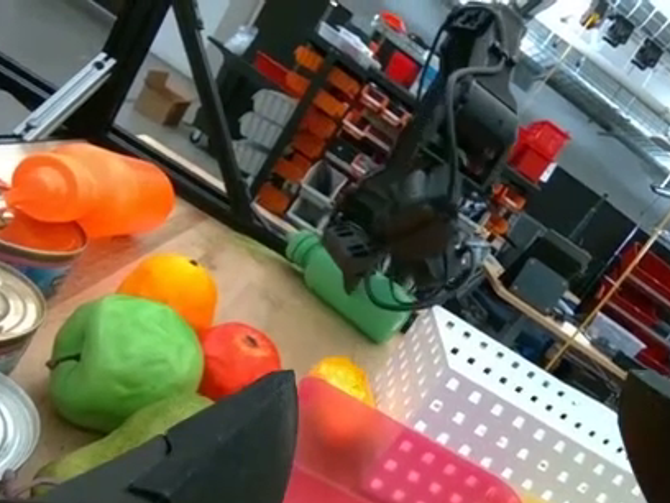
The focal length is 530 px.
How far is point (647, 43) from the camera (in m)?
4.286
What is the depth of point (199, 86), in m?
0.670
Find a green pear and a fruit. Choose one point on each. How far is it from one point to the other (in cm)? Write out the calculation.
Green pear: pixel (160, 416), depth ≈ 26.0 cm
Fruit: pixel (166, 280), depth ≈ 37.1 cm
Offset in the image plane ≈ 8.5 cm
Depth offset = 37.1 − 26.0 = 11.1 cm
Total distance = √(offset in the image plane² + depth offset²) = √(8.5² + 11.1²) = 14.0 cm
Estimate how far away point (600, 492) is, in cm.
41.4
